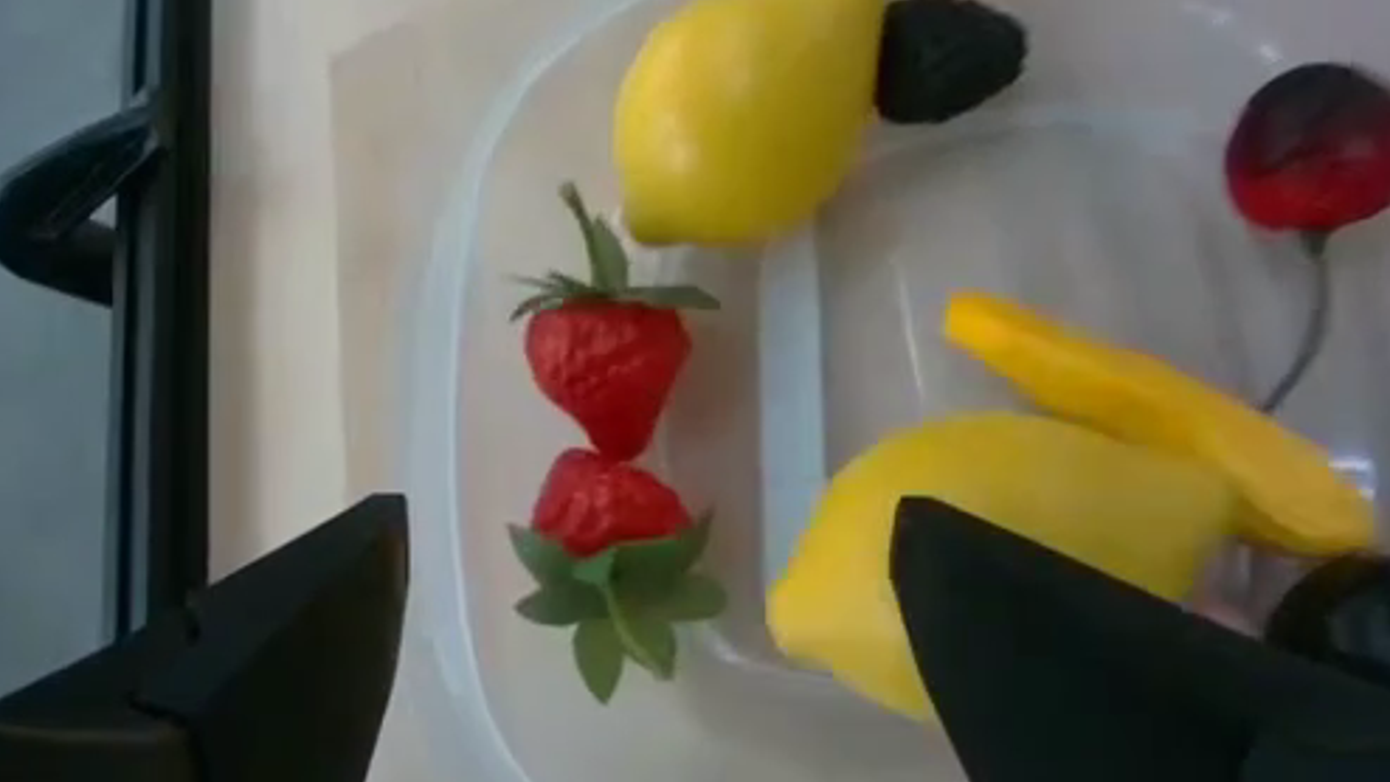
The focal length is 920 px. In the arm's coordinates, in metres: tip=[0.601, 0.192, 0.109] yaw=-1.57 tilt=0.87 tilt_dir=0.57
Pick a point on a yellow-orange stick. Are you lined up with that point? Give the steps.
Yellow-orange stick: pixel (1152, 412)
Going straight down, the gripper lands at: (784, 573)
Gap right in the picture: about 0.054 m
Gap up in the picture: about 0.022 m
Picture right, in the arm's axes = (cos(yaw), sin(yaw)) = (cos(-1.57), sin(-1.57)) = (0.001, -1.000)
Picture up, in the arm's axes = (-sin(yaw), cos(yaw)) = (1.000, 0.001)
Move = gap right * picture right + gap up * picture up = 0.054 * (0.001, -1.000) + 0.022 * (1.000, 0.001) = (0.022, -0.054) m
Target = tip + move = (0.601, 0.192) + (0.022, -0.054) = (0.623, 0.138) m
Length of the move = sqrt(0.022^2 + (-0.054)^2) = 0.058 m
Lined up (within 0.02 m)? 0.058 >= 0.02, so no
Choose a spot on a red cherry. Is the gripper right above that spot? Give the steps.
Red cherry: pixel (1315, 142)
Going straight down, the gripper lands at: (784, 573)
Gap right in the picture: about 0.080 m
Gap up in the picture: about 0.055 m
Picture right, in the arm's axes = (cos(yaw), sin(yaw)) = (cos(-1.57), sin(-1.57)) = (0.001, -1.000)
Picture up, in the arm's axes = (-sin(yaw), cos(yaw)) = (1.000, 0.001)
Move = gap right * picture right + gap up * picture up = 0.080 * (0.001, -1.000) + 0.055 * (1.000, 0.001) = (0.055, -0.080) m
Target = tip + move = (0.601, 0.192) + (0.055, -0.080) = (0.656, 0.112) m
Length of the move = sqrt(0.055^2 + (-0.080)^2) = 0.097 m
Lined up (within 0.02 m)? 0.097 >= 0.02, so no
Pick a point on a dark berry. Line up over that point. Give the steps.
Dark berry: pixel (949, 52)
Going straight down, the gripper lands at: (784, 573)
Gap right in the picture: about 0.036 m
Gap up in the picture: about 0.088 m
Picture right, in the arm's axes = (cos(yaw), sin(yaw)) = (cos(-1.57), sin(-1.57)) = (0.001, -1.000)
Picture up, in the arm's axes = (-sin(yaw), cos(yaw)) = (1.000, 0.001)
Move = gap right * picture right + gap up * picture up = 0.036 * (0.001, -1.000) + 0.088 * (1.000, 0.001) = (0.088, -0.036) m
Target = tip + move = (0.601, 0.192) + (0.088, -0.036) = (0.689, 0.156) m
Length of the move = sqrt(0.088^2 + (-0.036)^2) = 0.095 m
Already lined up (within 0.02 m)? 0.095 >= 0.02, so no
